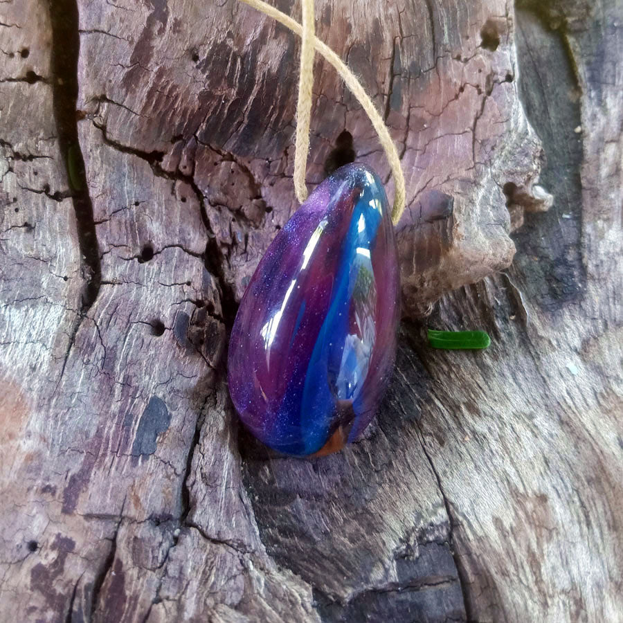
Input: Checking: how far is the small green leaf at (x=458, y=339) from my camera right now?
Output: About 109 millimetres.
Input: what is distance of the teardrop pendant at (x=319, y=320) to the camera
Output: About 93 millimetres.
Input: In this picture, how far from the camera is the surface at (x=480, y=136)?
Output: About 108 millimetres.
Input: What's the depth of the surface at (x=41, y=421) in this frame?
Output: About 90 millimetres.
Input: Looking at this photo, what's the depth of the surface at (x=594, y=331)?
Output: About 109 millimetres.
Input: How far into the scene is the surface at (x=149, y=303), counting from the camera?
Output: About 100 millimetres.
